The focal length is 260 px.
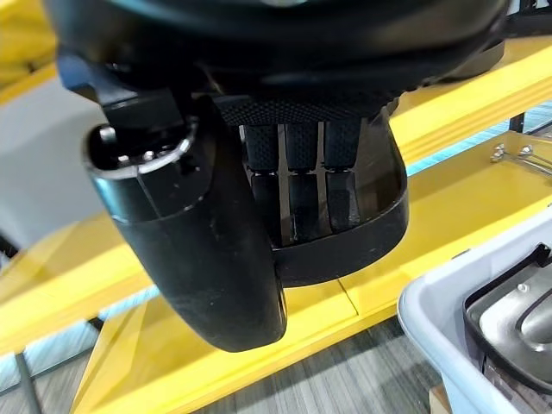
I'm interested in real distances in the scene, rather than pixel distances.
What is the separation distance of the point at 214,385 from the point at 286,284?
2.072 ft

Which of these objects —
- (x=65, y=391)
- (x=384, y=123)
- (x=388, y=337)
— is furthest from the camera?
(x=65, y=391)

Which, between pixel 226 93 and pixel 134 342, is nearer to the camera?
pixel 226 93

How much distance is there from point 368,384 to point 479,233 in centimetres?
42.1

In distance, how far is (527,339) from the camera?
0.982ft

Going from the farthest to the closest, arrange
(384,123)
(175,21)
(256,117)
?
(384,123)
(256,117)
(175,21)

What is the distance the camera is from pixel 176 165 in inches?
1.96

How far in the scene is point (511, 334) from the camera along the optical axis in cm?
30.8

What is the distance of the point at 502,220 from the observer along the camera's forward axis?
581 mm

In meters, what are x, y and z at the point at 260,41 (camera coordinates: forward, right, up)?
(0.046, -0.003, 0.030)

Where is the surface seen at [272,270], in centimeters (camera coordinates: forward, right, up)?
(7.6, -0.1, -1.7)

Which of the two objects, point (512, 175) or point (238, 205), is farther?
point (512, 175)

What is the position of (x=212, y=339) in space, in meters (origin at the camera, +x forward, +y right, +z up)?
(0.075, -0.018, -0.036)

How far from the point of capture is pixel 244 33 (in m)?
0.04

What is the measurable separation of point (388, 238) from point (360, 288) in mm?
561

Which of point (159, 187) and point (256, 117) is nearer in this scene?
point (159, 187)

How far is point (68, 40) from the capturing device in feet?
0.15

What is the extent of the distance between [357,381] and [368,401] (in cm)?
4.2

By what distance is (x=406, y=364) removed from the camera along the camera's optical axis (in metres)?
0.59

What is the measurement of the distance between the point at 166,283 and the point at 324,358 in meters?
0.70

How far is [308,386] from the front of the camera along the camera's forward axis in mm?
624

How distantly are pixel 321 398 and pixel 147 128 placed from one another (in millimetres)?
719

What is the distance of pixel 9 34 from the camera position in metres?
0.30
